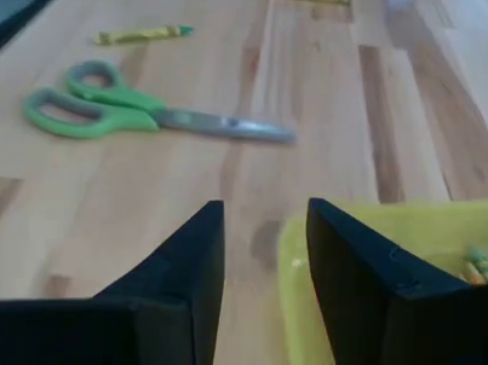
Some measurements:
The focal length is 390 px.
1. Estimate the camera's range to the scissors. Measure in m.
0.281m
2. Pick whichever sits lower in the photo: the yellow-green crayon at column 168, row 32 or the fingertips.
the fingertips
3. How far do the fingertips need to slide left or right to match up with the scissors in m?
0.087m to the left
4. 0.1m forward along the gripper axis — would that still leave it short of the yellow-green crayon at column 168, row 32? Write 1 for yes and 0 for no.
1
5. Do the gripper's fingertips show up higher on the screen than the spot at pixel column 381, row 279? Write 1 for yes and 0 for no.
1
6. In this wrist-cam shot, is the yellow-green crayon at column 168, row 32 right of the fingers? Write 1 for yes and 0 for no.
0
